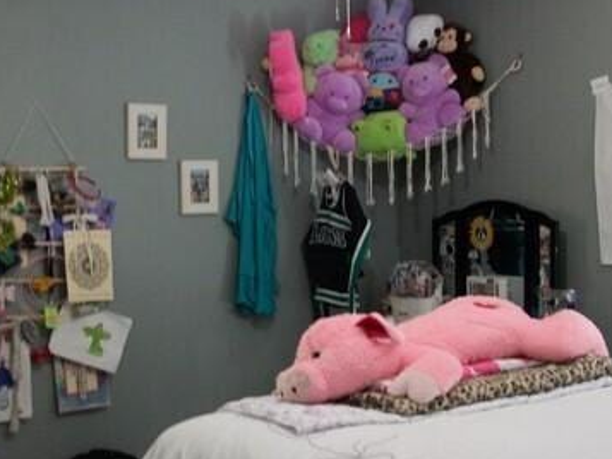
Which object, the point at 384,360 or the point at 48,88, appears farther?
the point at 48,88

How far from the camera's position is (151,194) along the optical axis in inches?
172

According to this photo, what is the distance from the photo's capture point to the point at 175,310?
4427 mm

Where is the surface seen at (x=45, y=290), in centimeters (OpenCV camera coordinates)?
(-102, 24, 409)

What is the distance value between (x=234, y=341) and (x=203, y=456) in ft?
5.92

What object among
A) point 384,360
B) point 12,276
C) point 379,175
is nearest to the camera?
point 384,360

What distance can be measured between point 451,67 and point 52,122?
1.71 m

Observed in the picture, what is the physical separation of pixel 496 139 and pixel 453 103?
0.25 m

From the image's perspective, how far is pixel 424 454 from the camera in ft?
8.02

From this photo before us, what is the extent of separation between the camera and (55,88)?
415 centimetres

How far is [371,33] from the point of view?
463 centimetres

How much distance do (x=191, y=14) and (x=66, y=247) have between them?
1.14 m

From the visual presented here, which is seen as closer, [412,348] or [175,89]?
[412,348]

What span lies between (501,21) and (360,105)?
2.31ft

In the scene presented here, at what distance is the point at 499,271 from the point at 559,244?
0.89ft

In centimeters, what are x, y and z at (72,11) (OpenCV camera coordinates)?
(-93, -87, 418)

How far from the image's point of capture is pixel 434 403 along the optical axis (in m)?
2.90

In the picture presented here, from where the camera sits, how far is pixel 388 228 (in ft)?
16.5

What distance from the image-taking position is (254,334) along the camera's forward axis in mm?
4634

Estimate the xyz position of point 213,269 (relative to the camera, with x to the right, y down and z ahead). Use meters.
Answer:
(-0.40, 0.17, 4.53)

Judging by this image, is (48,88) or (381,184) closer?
(48,88)

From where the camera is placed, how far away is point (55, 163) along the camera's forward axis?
4149 mm

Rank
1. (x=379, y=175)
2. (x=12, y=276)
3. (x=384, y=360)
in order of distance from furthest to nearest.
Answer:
(x=379, y=175), (x=12, y=276), (x=384, y=360)
